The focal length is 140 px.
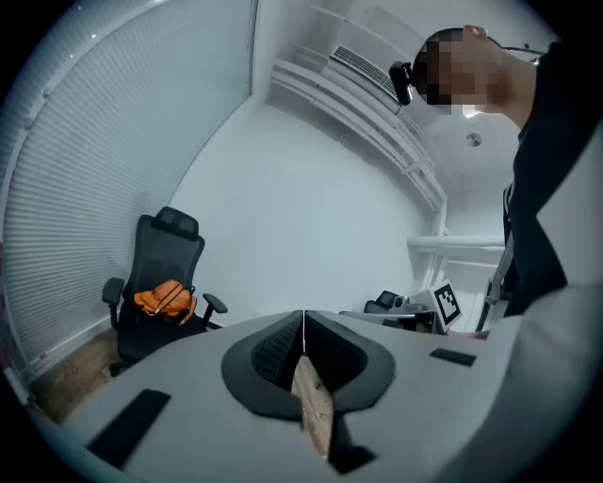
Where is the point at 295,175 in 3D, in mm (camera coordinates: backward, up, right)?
(-1386, 667, -69)

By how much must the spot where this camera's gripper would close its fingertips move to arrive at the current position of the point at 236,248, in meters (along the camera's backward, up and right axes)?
(-1.087, -0.016, -0.586)

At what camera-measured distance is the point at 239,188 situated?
1.192 m

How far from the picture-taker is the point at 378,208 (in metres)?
1.739

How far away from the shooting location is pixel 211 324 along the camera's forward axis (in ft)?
3.898

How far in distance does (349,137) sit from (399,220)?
4.598ft

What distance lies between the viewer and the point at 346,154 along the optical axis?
5.307 ft

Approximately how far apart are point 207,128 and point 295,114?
108.8 centimetres

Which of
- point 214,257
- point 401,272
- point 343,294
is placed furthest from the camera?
point 401,272

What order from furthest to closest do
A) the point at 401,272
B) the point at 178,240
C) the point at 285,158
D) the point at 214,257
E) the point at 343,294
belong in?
the point at 401,272, the point at 343,294, the point at 285,158, the point at 214,257, the point at 178,240

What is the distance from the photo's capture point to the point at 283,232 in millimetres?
1339

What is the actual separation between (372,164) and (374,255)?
1263 mm

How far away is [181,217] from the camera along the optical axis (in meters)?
0.868

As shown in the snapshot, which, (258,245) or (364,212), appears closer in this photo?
(258,245)

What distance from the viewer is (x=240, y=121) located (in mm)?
1169

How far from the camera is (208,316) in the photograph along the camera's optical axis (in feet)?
2.492

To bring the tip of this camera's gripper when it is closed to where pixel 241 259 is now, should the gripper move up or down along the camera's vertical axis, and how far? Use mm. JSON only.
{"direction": "down", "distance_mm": 118}

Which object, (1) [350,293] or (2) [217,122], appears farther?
(1) [350,293]

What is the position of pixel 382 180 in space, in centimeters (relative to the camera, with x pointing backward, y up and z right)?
(-179.0, 86.0, 114.1)

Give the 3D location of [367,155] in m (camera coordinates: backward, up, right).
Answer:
(-1.731, 1.212, 0.930)

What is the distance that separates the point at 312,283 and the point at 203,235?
44.50 inches

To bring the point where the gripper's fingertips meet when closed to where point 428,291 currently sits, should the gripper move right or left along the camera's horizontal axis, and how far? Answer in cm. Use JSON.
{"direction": "right", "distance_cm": 18.4}

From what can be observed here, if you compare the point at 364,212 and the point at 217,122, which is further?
the point at 364,212

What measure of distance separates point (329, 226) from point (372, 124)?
4.453ft

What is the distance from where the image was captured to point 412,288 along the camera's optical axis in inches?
77.24

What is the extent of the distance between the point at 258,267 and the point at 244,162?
100.0 cm

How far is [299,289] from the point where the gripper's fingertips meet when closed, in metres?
1.362
